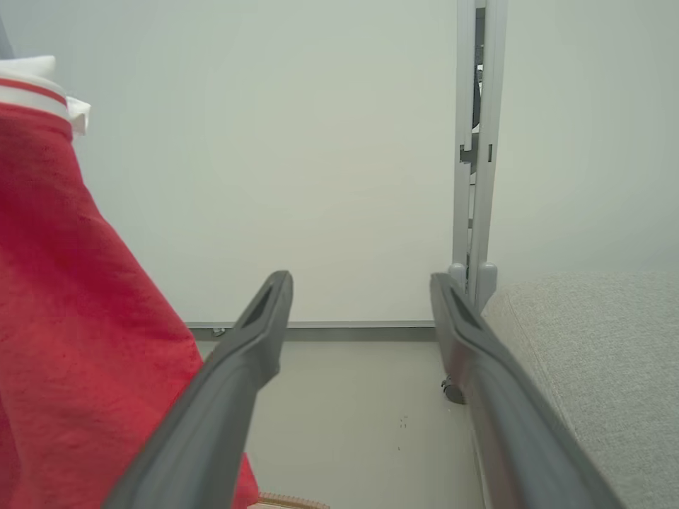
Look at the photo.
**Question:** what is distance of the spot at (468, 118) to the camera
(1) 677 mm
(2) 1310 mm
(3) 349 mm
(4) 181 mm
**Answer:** (1)

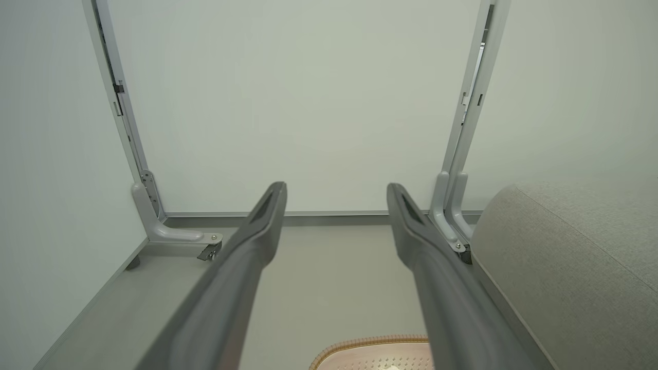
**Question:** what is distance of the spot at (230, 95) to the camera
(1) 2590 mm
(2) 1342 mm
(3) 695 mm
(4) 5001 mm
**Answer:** (3)

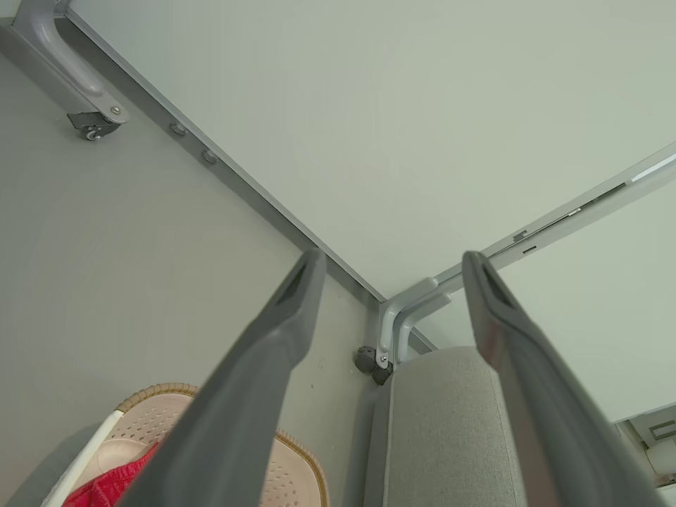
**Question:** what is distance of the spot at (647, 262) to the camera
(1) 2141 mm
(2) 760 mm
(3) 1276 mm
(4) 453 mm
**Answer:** (2)

